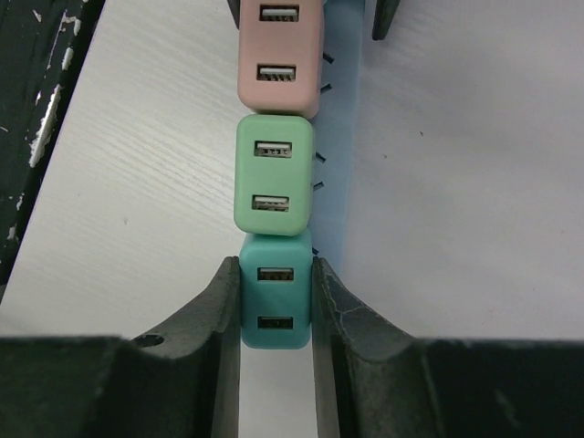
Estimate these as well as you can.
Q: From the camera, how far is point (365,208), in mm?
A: 204 millimeters
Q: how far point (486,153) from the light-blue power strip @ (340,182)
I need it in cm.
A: 7.2 centimeters
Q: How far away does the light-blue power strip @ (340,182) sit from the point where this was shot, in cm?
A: 20.2 centimeters
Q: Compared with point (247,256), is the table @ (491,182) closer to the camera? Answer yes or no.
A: No
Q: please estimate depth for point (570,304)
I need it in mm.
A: 205 millimeters
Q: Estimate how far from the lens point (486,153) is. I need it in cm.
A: 19.5 centimeters
